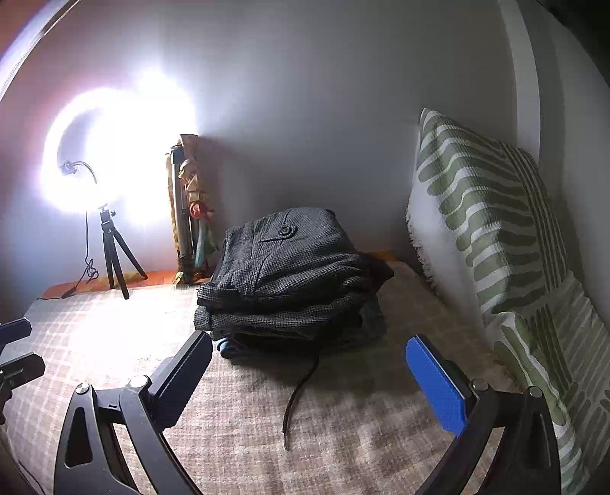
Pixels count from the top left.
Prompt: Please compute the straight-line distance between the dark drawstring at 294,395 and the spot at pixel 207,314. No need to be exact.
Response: 15 cm

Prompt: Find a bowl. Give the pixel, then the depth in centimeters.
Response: not visible

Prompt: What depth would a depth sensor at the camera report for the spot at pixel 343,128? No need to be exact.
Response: 47 cm

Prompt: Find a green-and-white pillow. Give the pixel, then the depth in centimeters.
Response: 496,236, 36 cm

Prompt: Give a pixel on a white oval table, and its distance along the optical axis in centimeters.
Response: white oval table not visible

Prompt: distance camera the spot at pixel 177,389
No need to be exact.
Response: 7 cm

